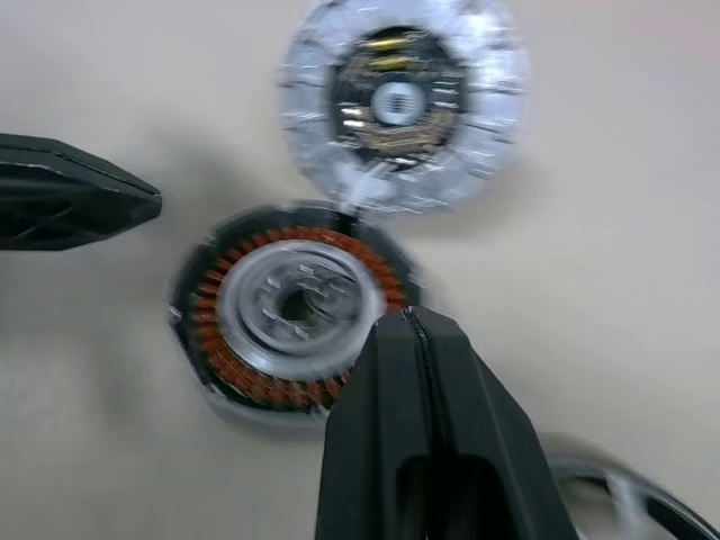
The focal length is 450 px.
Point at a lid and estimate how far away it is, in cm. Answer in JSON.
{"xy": [65, 197], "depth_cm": 13.6}
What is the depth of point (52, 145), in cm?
14.4
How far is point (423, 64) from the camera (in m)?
0.174
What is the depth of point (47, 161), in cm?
13.5
